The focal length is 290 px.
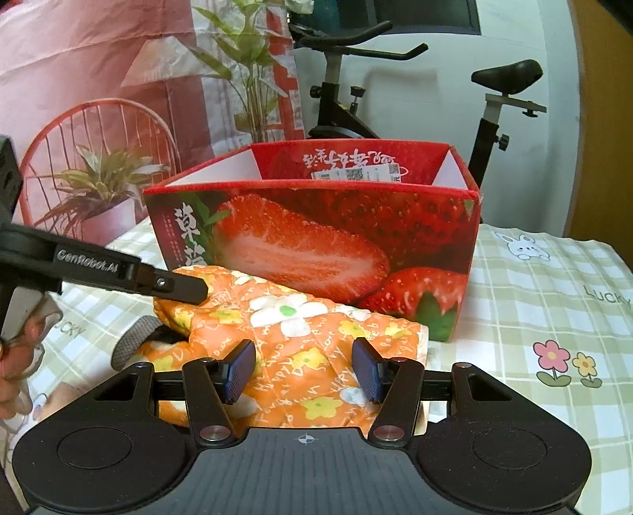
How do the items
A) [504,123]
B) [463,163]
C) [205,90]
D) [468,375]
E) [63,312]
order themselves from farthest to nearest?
[504,123] → [205,90] → [63,312] → [463,163] → [468,375]

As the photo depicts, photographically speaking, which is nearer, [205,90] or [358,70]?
[205,90]

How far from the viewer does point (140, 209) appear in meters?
0.608

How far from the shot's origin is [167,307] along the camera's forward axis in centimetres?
18.9

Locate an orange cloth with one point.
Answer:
(300, 337)

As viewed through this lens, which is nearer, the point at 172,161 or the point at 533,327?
the point at 533,327

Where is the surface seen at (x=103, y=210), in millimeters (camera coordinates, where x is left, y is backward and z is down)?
(440, -531, -146)

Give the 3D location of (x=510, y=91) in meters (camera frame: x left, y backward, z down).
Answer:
(-0.595, -0.566, -0.531)

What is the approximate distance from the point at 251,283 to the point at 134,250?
1.157 ft

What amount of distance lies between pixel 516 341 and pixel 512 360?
2.5 cm

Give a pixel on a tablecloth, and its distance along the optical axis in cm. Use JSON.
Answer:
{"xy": [554, 300], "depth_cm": 23.3}

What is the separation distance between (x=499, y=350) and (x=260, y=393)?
0.200 metres

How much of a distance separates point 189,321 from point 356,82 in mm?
1331

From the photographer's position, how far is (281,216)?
0.714ft

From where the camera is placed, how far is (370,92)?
1096 mm

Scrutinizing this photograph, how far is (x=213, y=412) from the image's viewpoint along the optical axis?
0.063 metres

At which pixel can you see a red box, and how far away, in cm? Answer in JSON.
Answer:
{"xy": [316, 237], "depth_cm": 21.6}

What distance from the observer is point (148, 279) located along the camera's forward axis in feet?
0.508

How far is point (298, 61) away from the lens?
3.301 ft

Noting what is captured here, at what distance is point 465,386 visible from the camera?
7.0cm
